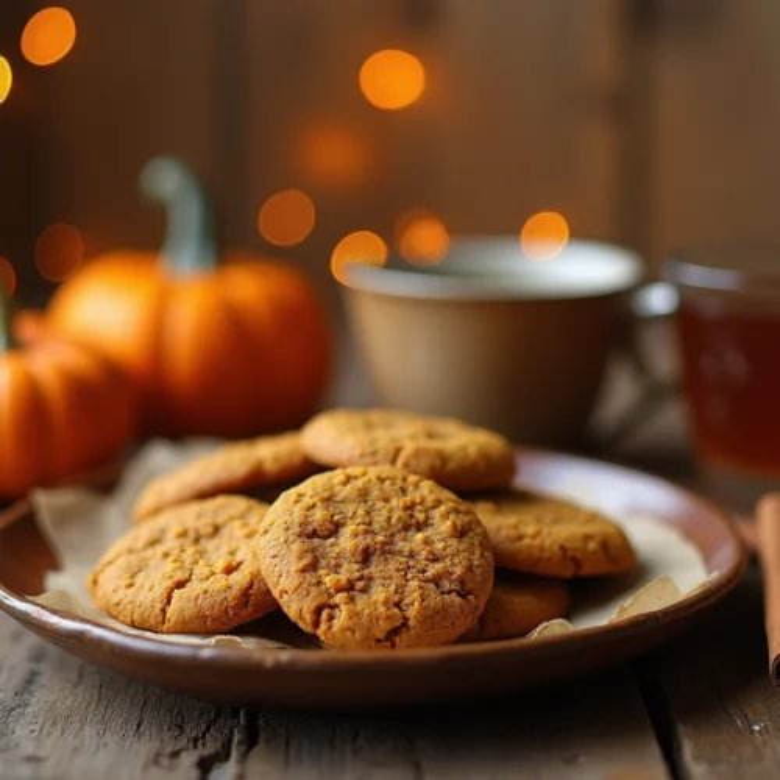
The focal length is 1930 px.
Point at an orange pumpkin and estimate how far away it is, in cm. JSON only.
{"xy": [200, 323], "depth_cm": 79.1}
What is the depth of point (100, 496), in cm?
64.3
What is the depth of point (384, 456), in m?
0.565
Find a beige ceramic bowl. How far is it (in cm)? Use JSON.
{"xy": [493, 333], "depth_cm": 72.9}
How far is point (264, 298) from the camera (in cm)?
81.2
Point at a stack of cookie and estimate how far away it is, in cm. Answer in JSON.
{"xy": [356, 540], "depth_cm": 52.1}
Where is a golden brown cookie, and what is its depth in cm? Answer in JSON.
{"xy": [375, 560], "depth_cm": 51.9}
